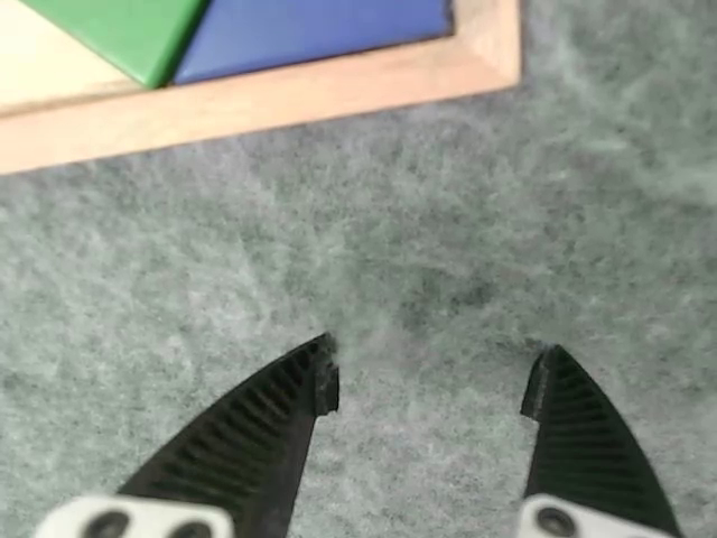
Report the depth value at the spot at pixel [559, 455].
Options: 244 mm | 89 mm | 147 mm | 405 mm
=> 89 mm
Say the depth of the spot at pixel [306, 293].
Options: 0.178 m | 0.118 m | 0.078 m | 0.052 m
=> 0.118 m
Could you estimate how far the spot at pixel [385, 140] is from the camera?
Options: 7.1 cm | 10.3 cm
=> 10.3 cm
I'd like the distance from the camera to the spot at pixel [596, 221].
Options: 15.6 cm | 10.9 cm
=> 10.9 cm
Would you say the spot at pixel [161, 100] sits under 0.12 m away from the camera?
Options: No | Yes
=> Yes
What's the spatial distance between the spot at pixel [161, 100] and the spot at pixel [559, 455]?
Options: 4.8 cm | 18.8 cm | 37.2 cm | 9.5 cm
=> 9.5 cm
